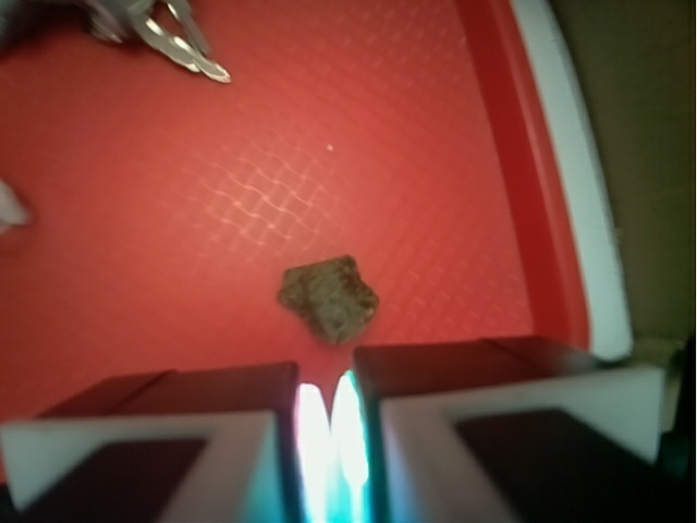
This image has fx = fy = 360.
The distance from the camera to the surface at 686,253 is 13.7 cm.
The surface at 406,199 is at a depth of 15.2 cm.
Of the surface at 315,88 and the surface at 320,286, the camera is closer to the surface at 320,286.
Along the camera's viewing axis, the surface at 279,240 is 14.5 cm out.
